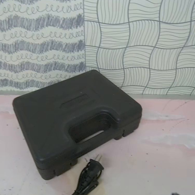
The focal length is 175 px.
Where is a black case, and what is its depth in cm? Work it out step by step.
Pixel: (75, 121)
Edge pixels: (26, 141), (130, 97)
Size in the image = √((130 - 26)² + (141 - 97)²) = 113 px
True size ≈ 22.8 cm
Depth = focal length · true size / size in the image = 175 · 22.8 / 113 = 35.3 cm
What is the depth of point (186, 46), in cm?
42.6
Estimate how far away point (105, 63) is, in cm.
46.7
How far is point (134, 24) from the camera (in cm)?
40.6
